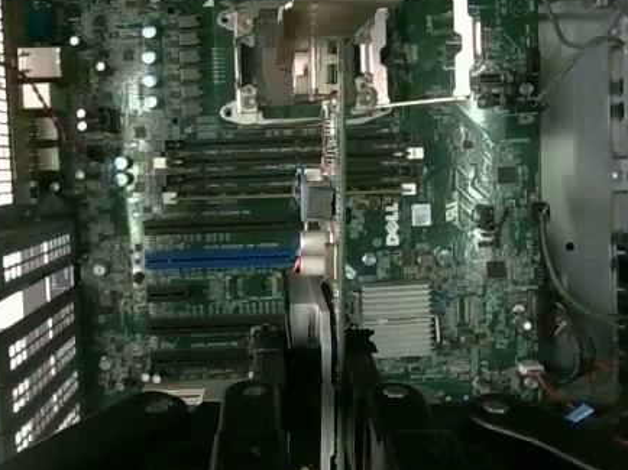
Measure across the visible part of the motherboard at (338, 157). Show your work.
Physical size ≈ 30.2 cm
Edges: (33, 165), (539, 152)
Size in pixels = √((539 - 33)² + (165 - 152)²) = 506 px
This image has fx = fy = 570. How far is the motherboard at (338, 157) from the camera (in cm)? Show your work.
Distance = focal length × physical size / size in pixels = 570 × 30.2 / 506 = 34.0 cm
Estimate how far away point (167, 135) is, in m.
0.34
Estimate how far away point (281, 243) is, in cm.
34.6
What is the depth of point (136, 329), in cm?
34.9
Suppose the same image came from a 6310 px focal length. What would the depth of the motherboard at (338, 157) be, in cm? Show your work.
Distance = focal length × physical size / size in pixels = 6310 × 30.2 / 506 = 376.6 cm
